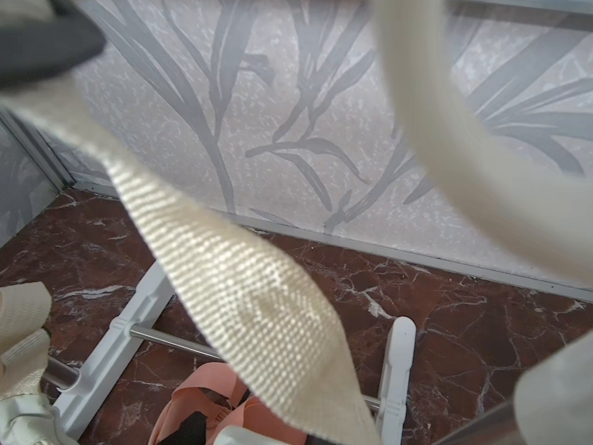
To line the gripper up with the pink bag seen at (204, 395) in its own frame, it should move 16.4 cm to the left and 23.5 cm down.
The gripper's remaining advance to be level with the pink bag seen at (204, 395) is 19.5 cm.
